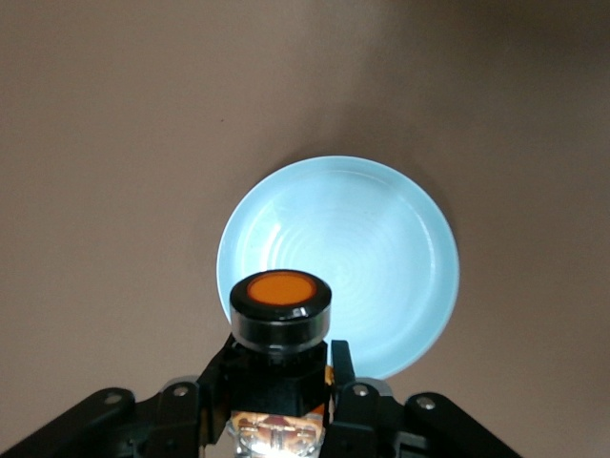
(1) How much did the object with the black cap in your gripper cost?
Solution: I can't tell its price from the photo.
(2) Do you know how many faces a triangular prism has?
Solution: Five faces.
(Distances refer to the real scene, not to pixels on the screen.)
(3) Point column 511, row 407 is how far from point column 129, row 343?
Solution: 339 mm.
(4) Tell me the distance from the camera to point column 404, row 157.
Solution: 279 mm.
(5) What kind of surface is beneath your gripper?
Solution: A plain, brownish-beige flat surface.
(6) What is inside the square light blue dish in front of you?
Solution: The dish is round, and it looks empty.
(7) Where along the depth axis is the point at column 279, row 301, counting from the camera?
Solution: 129 mm.
